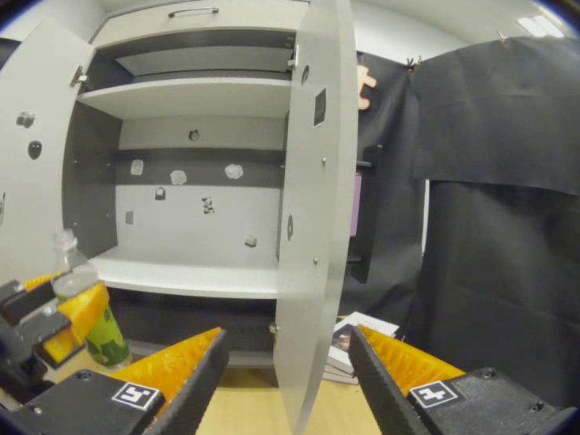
<question>The spot at [316, 56] closer than the spot at [468, 293]? Return JSON.</question>
<answer>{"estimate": true}</answer>
<question>Is the spot at [491, 301] less than 40 centimeters away from where the picture was taken? Return JSON.</question>
<answer>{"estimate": false}</answer>
<question>What's the range from the camera to the spot at [305, 398] in cm? Return JSON.</question>
<answer>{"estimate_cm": 22.7}</answer>
<question>Which one is more in the foreground, the spot at [192, 407] or the spot at [418, 185]? Return JSON.</question>
<answer>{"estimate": "spot at [192, 407]"}</answer>
<question>Kindly provide the distance between the spot at [491, 301] and the spot at [192, 407]. (Unit: cm) Return JSON.</question>
<answer>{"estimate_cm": 93.4}</answer>
